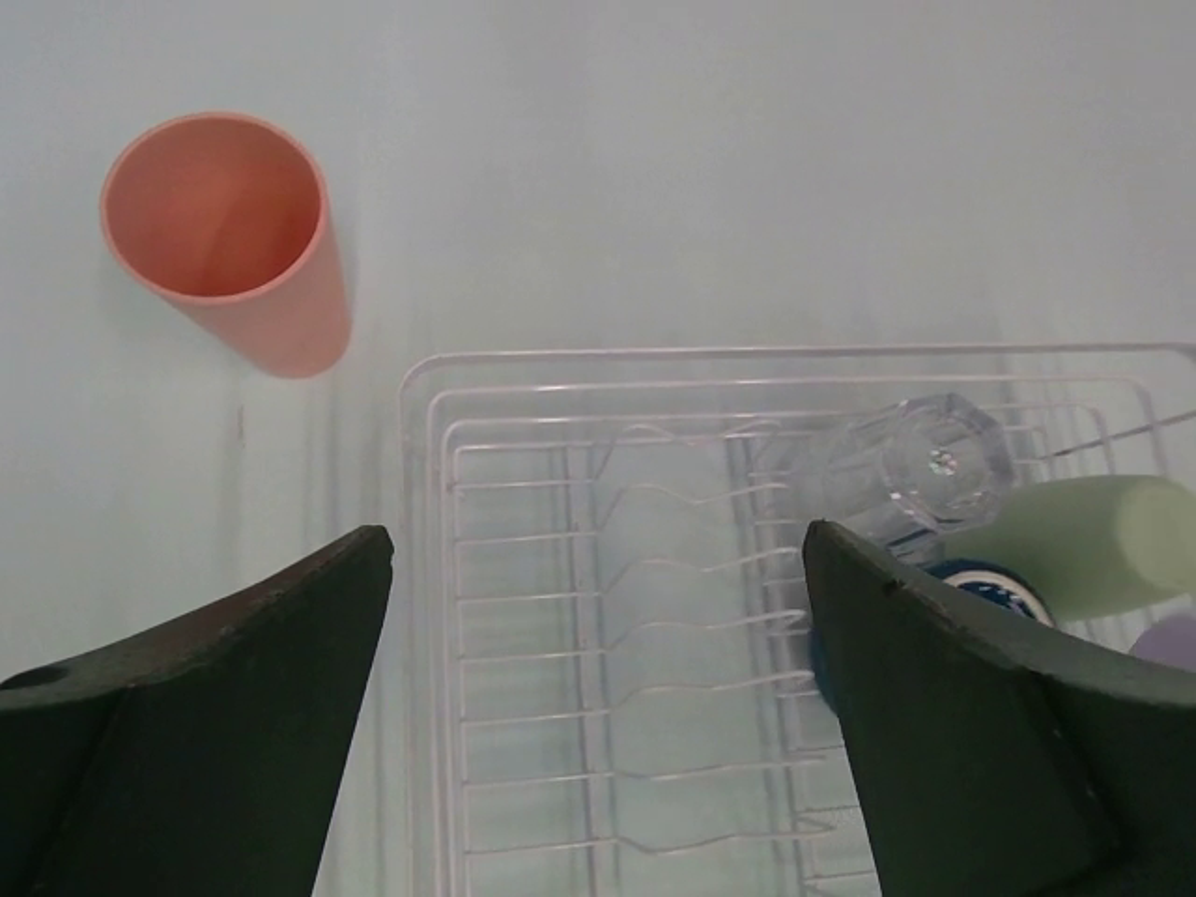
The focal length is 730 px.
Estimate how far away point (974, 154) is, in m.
0.512
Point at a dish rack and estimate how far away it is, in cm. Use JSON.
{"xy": [625, 733], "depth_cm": 38.6}
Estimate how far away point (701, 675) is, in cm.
39.9
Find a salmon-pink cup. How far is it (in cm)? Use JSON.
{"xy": [213, 200], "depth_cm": 33.8}
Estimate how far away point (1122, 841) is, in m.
0.062
